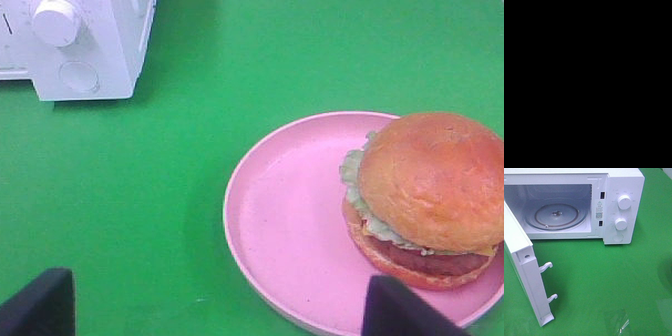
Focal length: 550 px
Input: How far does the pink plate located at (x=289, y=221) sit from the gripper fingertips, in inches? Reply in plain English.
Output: Measured at the fingertips, my distance to the pink plate located at (x=289, y=221) is 12.5 inches.
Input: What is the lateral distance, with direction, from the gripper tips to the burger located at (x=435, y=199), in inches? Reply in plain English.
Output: Measured left/right from the fingertips, the burger located at (x=435, y=199) sits 5.2 inches right.
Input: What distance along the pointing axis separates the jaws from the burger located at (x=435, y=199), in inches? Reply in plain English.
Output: The gripper's remaining advance to be level with the burger located at (x=435, y=199) is 7.9 inches.
